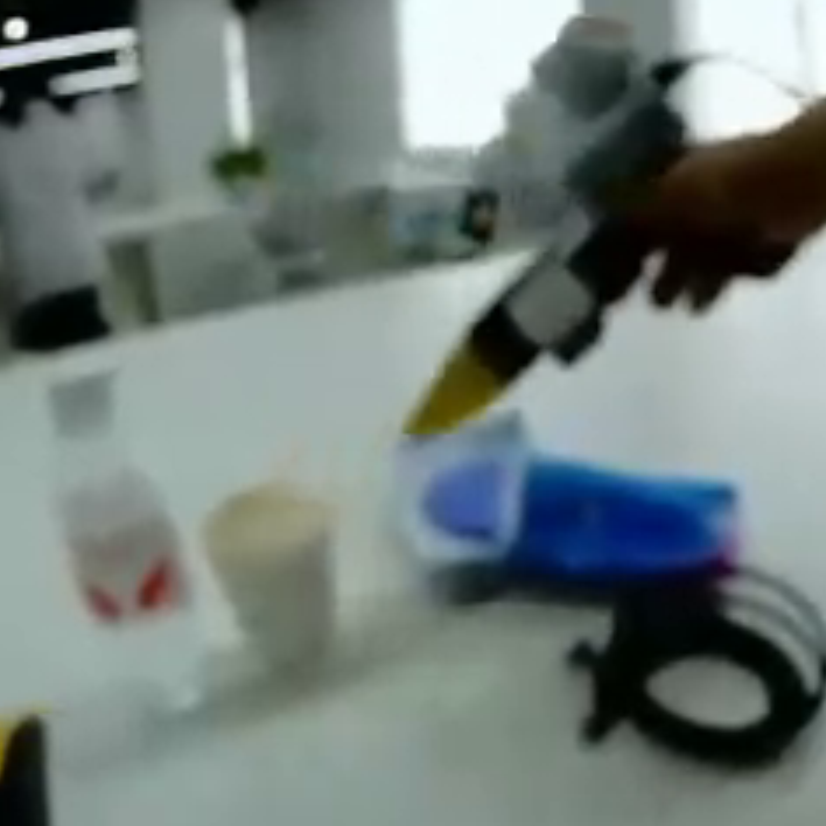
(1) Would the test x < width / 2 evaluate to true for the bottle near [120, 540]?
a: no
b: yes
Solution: b
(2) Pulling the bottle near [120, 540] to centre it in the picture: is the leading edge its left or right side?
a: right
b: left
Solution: a
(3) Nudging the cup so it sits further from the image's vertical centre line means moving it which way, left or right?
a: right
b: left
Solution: b
